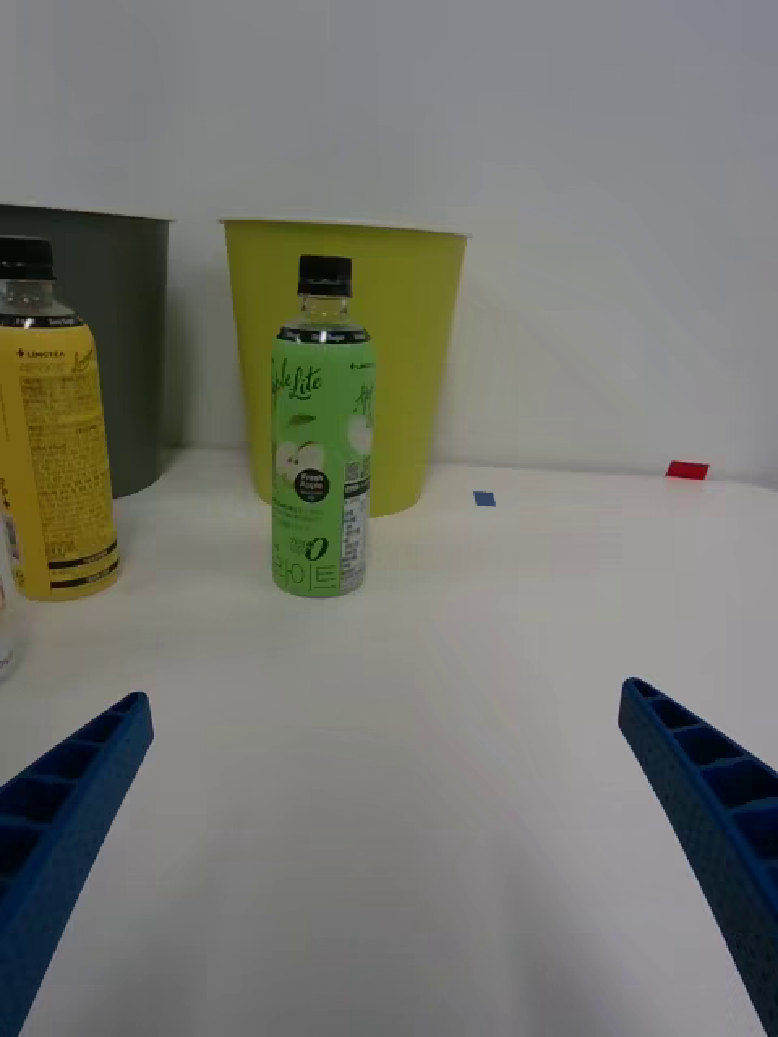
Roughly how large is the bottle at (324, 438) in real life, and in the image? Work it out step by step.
Actual size ≈ 20.5 cm
Edge pixels: (324, 256), (324, 595)
Size in pixels = 595 − 256 = 339 px
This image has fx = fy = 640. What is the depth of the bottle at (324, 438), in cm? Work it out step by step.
Depth = focal length × actual size ÷ size in pixels = 640 × 20.5 ÷ 339 = 38.7 cm
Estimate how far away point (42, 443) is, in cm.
35.2
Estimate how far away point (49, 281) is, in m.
0.342
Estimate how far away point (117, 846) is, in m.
0.238
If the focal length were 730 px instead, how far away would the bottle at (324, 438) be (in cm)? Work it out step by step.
Depth = focal length × actual size ÷ size in pixels = 730 × 20.5 ÷ 339 = 44.1 cm
